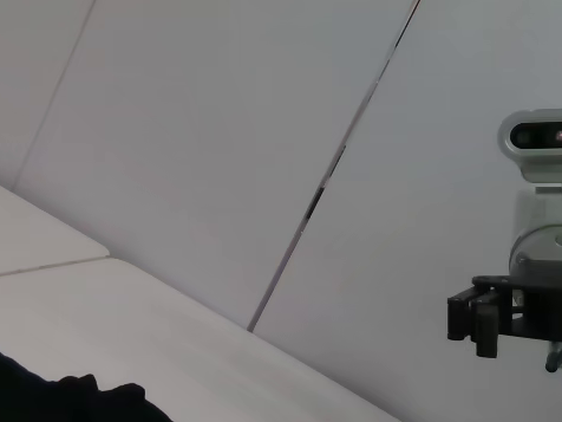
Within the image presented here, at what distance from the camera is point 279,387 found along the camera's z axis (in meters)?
0.742

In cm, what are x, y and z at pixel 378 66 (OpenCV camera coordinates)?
(10.8, -16.1, 80.7)

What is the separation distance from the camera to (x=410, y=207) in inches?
31.87

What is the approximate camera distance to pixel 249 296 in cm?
86.6

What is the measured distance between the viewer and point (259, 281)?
33.93 inches

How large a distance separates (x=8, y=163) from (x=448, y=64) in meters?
0.570

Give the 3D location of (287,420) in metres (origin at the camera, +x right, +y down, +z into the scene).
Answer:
(0.006, 0.194, 0.672)

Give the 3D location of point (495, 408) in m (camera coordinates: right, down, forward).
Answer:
(0.233, 0.215, 0.804)

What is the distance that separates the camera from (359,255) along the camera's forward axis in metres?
0.828

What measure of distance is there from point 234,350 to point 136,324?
0.121 m

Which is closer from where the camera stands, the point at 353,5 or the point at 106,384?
the point at 106,384

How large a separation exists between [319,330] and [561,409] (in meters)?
0.268

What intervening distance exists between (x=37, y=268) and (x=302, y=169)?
0.314 meters

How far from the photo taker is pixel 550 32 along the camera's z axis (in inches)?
29.95

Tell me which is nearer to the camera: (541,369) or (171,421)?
(171,421)

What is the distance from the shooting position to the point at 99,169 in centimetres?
90.7

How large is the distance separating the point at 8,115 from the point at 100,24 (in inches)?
6.96

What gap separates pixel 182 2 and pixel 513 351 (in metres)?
0.549

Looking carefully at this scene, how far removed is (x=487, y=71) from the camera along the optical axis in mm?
778

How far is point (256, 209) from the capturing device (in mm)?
856

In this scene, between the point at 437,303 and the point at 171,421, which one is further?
the point at 437,303
